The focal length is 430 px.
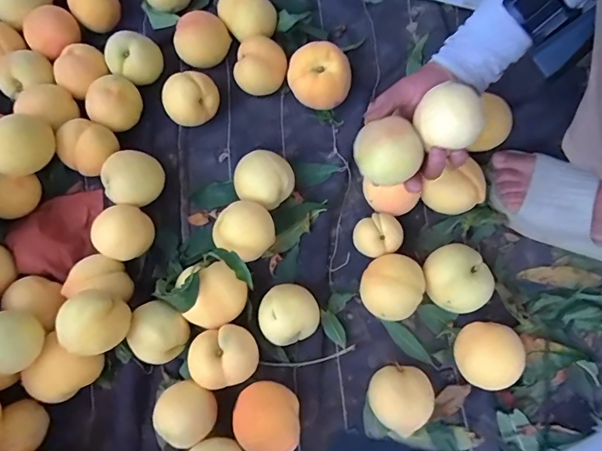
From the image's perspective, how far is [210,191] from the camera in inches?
21.97

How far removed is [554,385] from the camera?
501 millimetres

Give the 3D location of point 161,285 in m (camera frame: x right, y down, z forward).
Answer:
(-0.156, 0.067, 0.478)

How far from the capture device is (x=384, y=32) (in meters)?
0.609

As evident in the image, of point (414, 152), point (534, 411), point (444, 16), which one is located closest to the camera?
point (414, 152)

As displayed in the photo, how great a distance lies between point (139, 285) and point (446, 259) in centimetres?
36.5

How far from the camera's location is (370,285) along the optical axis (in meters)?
0.493

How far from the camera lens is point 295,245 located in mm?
541

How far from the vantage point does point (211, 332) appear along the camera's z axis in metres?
0.477

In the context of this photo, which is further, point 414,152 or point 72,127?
point 72,127

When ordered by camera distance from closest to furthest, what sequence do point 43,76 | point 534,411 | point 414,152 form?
point 414,152, point 534,411, point 43,76

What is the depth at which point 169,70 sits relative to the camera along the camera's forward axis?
59.7 cm

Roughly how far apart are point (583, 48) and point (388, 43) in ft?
0.910

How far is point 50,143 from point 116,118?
8.1 centimetres

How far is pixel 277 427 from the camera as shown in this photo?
0.454 metres

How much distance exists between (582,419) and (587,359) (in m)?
0.069

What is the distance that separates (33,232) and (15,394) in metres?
0.187

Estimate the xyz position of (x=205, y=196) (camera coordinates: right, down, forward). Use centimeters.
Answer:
(-12.4, -3.8, 55.5)

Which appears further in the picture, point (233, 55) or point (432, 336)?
point (233, 55)

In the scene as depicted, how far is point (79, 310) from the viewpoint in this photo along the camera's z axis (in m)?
0.425

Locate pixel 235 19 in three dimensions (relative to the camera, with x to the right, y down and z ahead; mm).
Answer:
(-83, -263, 548)

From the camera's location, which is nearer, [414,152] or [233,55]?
[414,152]

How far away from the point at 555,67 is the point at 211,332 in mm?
430
